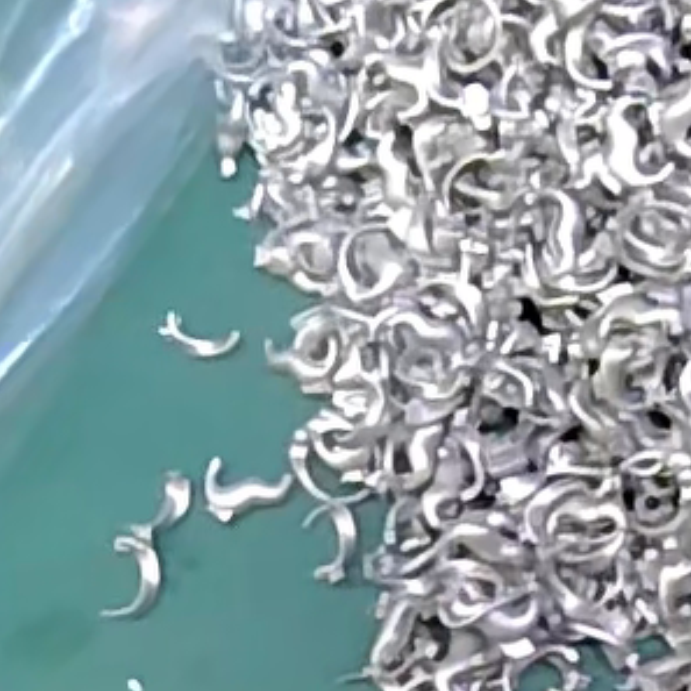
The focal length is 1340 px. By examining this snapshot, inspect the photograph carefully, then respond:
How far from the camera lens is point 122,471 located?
12.75 inches

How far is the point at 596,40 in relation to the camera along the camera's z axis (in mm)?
288

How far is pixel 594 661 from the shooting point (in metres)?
0.293

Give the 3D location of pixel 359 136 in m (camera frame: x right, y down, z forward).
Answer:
(0.004, -0.051, 0.332)

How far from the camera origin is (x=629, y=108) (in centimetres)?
28.3

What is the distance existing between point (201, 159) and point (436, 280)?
71 mm

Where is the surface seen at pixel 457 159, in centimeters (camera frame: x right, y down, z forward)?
(2.6, -4.3, 31.2)

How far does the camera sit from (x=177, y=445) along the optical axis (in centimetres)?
33.0

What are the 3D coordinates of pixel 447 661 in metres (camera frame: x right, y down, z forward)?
(0.022, 0.069, 0.287)

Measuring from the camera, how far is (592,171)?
0.286 m

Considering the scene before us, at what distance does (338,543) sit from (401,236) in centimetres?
7.3

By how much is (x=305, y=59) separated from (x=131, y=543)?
0.123 m

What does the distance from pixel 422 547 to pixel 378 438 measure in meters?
0.027

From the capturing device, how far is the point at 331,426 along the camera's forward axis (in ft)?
1.025

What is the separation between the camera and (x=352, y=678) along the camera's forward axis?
0.298 meters

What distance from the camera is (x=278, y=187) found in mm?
330
